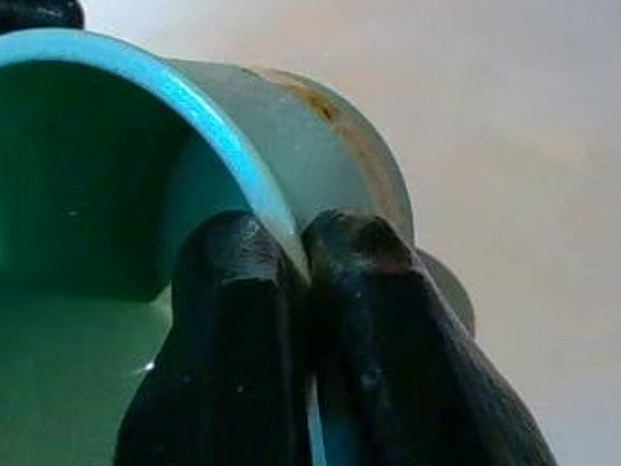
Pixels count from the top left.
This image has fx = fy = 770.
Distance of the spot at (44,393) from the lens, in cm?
It's roughly 13.9 centimetres from the lens.

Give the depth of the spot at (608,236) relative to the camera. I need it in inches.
I'd estimate 11.4 inches.

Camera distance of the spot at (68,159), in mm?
Maybe 149 millimetres.

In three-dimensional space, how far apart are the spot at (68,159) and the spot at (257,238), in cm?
~7.6 centimetres

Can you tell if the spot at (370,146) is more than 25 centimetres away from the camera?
Nope

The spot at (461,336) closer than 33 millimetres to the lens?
Nope

